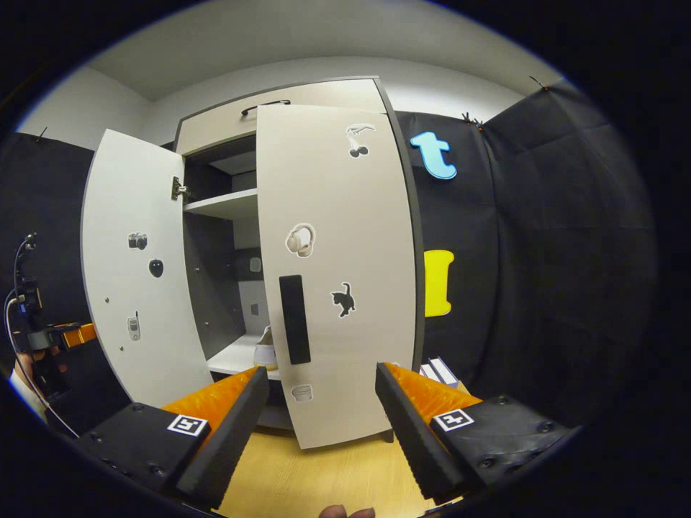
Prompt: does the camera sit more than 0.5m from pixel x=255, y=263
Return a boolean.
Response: true

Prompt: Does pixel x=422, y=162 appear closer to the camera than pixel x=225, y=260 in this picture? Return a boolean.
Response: false

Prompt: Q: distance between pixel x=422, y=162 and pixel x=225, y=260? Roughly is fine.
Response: around 0.89m

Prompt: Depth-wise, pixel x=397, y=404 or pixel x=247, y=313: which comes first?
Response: pixel x=397, y=404

